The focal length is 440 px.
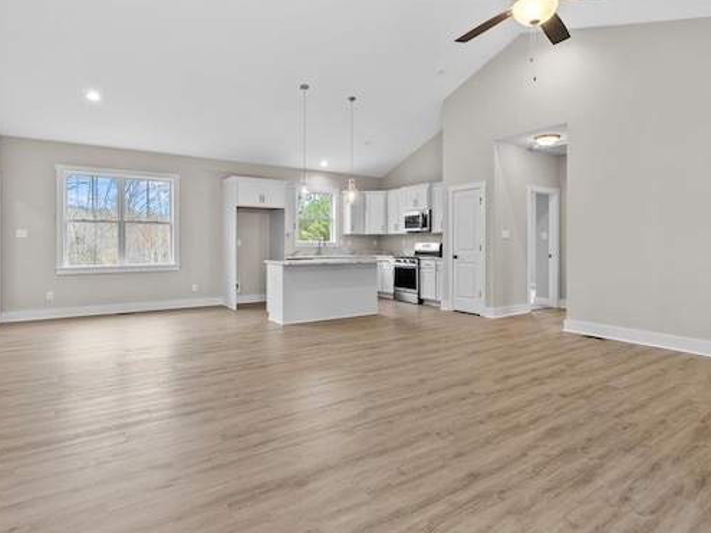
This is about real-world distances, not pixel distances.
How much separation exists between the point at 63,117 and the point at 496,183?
6.38 metres

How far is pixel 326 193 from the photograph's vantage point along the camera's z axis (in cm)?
945

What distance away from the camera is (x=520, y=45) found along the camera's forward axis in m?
6.02

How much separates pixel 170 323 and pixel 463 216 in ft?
15.7

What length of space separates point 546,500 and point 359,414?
1.32 meters

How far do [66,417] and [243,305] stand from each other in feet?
17.5

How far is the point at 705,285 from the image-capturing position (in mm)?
4433

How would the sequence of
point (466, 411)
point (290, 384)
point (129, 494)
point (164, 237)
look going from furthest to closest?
1. point (164, 237)
2. point (290, 384)
3. point (466, 411)
4. point (129, 494)

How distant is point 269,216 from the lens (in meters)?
8.89

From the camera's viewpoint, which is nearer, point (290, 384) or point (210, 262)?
point (290, 384)

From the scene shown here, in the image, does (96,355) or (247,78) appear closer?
(96,355)

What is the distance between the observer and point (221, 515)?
190 cm

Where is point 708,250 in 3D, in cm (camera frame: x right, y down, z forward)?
(371, -17, 439)

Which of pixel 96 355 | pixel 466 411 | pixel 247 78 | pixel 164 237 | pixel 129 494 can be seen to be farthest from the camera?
pixel 164 237

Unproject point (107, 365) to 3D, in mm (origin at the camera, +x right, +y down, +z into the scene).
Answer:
(-2346, 936, 4267)

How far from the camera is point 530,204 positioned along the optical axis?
23.5ft

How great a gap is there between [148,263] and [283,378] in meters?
5.03

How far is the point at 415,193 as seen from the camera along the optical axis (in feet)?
28.6

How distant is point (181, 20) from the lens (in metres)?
4.81

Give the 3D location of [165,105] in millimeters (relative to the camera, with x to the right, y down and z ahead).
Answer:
(-2722, -2323, 6366)

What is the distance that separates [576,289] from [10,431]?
5725 millimetres

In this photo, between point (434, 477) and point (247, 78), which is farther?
point (247, 78)

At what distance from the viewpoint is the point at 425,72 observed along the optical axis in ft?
21.1
